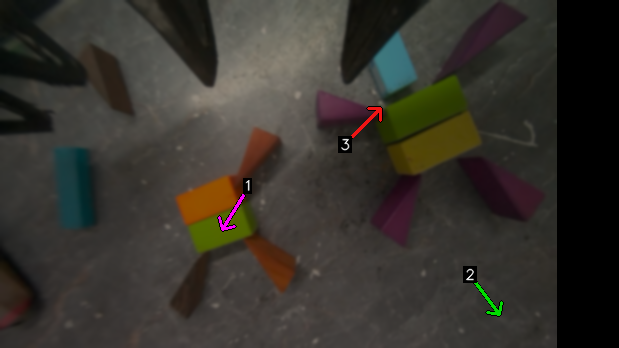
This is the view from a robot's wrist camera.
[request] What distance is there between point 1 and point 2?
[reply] Approx. 29 cm.
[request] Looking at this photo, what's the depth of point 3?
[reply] Approx. 20 cm.
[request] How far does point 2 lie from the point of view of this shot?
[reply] Approx. 20 cm.
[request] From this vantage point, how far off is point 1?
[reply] Approx. 19 cm.
